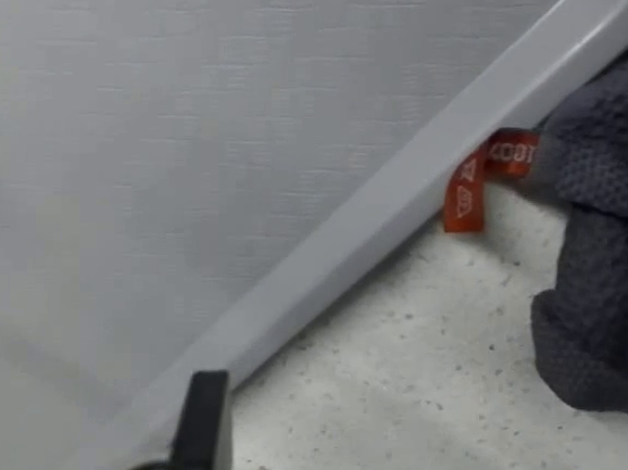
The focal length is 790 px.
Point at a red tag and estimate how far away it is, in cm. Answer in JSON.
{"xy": [502, 159], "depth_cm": 23.7}
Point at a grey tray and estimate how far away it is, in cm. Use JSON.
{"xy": [179, 113], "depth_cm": 26.5}
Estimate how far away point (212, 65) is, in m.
0.257
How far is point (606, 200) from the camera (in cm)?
23.3
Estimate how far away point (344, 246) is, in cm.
26.4
